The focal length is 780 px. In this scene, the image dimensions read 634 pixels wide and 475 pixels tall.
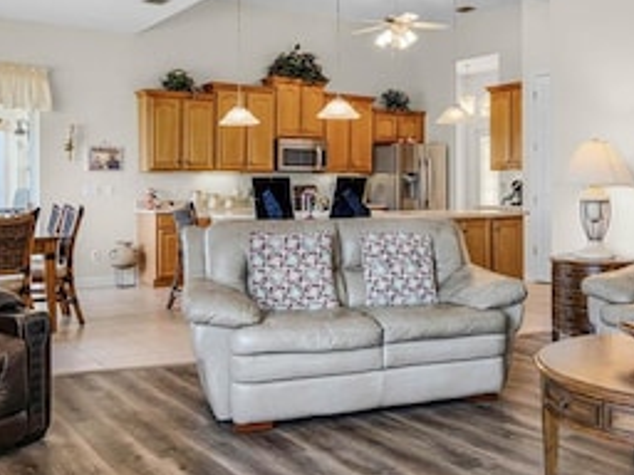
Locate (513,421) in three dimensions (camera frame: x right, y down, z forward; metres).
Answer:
(0.94, 0.87, 3.68)

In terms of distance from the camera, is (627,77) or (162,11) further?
(162,11)

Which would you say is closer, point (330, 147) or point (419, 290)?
point (419, 290)

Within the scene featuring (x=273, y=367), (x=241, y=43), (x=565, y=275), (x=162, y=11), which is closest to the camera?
(x=273, y=367)

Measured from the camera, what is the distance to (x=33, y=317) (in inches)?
142

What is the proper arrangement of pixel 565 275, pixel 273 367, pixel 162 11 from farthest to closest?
pixel 162 11, pixel 565 275, pixel 273 367

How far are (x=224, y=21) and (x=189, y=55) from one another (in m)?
0.57

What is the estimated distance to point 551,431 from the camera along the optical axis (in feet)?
9.14

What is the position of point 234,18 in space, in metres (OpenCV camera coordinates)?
(-0.92, -2.54, 9.06)

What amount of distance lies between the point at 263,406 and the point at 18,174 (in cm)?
584

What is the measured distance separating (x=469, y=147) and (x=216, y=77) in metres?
3.15

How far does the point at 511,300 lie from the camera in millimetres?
3974

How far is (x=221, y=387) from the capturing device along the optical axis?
3.73m

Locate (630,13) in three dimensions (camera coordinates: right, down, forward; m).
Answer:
(2.11, -1.51, 4.95)

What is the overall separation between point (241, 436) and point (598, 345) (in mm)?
1628

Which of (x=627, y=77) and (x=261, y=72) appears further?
(x=261, y=72)

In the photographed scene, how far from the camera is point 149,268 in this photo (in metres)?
8.64

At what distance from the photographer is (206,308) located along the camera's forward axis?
3651 mm

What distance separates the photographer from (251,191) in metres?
9.32

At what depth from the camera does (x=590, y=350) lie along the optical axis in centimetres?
295

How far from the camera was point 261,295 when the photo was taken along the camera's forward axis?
4038 mm

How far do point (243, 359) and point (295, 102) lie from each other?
5.95m

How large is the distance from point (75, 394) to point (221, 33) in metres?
5.68
